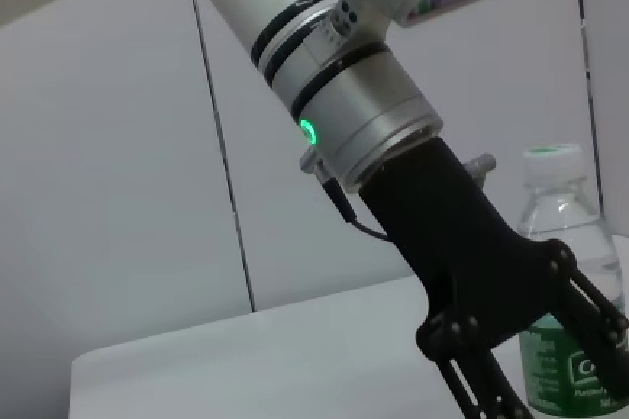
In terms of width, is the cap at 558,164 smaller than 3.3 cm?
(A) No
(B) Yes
(B)
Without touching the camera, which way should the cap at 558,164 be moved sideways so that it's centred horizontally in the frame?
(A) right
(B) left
(B)
